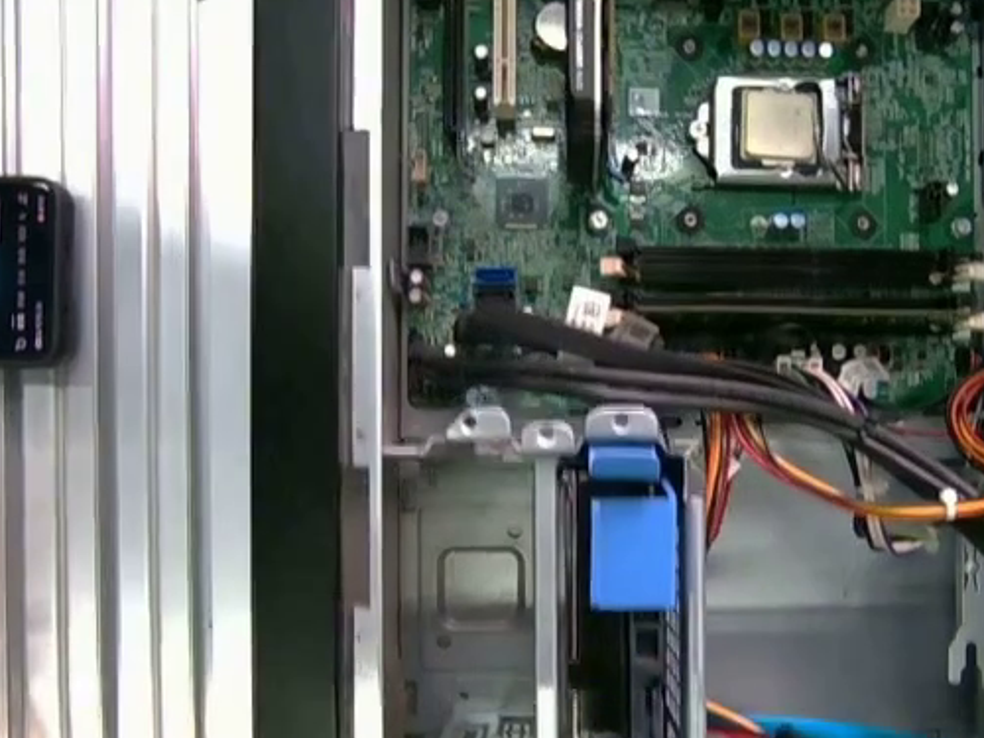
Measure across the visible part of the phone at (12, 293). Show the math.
Physical span: about 7.7 cm
Edges: (12, 178), (12, 363)
Span in pixels = 363 - 178 = 185 px
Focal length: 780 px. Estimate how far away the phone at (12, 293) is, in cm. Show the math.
Distance = focal length * physical span / span in pixels = 780 * 7.7 / 185 = 32.5 cm
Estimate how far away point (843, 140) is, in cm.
32.7
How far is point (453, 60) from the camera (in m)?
0.318
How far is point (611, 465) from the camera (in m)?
0.182
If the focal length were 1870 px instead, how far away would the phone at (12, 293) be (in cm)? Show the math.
Distance = focal length * physical span / span in pixels = 1870 * 7.7 / 185 = 77.8 cm
